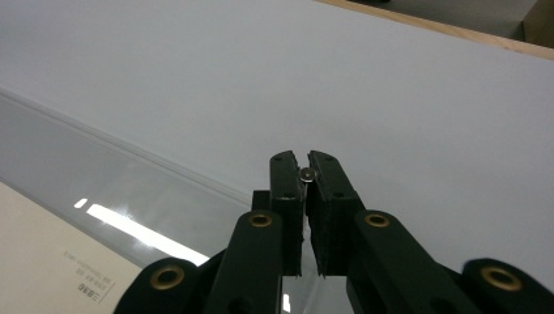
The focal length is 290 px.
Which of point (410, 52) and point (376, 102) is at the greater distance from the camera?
point (410, 52)
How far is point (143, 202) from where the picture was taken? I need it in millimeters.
153mm
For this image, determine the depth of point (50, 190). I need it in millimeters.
155mm
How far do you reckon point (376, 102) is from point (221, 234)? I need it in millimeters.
142mm
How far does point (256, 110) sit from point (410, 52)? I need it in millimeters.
149mm
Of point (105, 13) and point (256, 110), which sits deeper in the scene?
point (105, 13)
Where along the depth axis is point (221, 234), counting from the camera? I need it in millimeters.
144mm
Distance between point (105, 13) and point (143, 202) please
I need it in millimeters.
216mm
